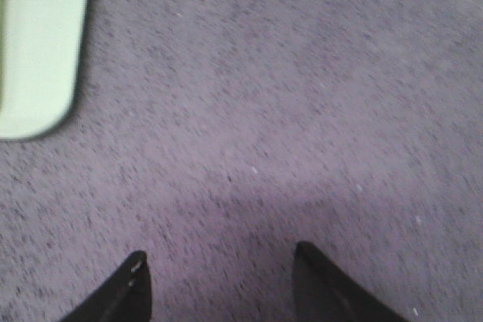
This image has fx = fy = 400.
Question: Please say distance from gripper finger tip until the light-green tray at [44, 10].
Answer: approximately 27.6 cm

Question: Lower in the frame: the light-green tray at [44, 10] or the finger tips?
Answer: the finger tips

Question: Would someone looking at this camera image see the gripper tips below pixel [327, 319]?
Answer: no

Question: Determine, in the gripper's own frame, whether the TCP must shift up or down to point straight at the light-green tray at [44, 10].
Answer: up

